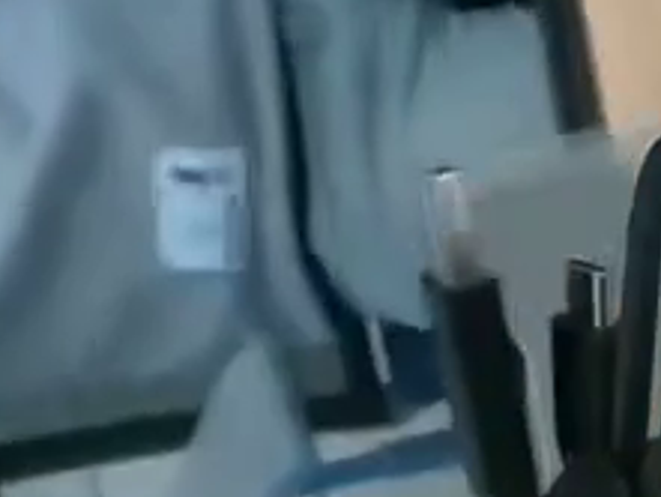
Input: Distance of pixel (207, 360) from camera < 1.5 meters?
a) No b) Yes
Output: b)
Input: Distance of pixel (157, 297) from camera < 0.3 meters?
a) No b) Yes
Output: a)
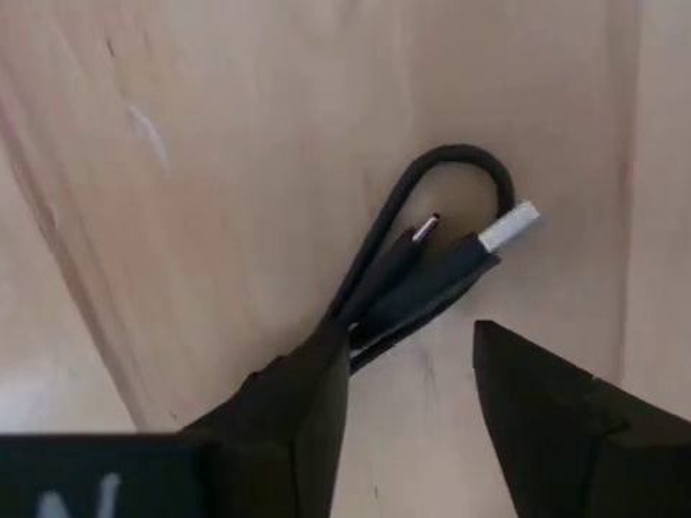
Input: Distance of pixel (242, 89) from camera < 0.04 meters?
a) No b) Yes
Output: a)
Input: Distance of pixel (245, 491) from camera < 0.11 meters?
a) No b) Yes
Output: b)
